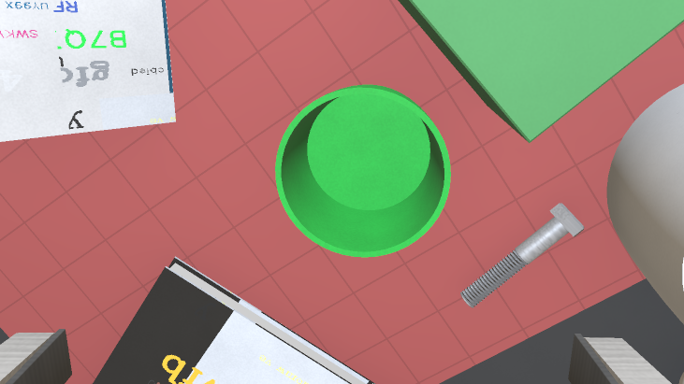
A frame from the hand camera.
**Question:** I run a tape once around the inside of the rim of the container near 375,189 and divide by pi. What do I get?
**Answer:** Around 2 inches.

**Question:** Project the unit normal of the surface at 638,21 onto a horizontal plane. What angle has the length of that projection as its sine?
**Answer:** Around 0°.

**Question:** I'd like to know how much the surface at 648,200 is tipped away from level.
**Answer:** Around 88°.

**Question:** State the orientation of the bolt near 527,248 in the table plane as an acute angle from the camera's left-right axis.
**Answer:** Around 45°.

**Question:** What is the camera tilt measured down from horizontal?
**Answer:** Around 72°.

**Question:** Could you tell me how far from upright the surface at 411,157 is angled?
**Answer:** Around 90°.

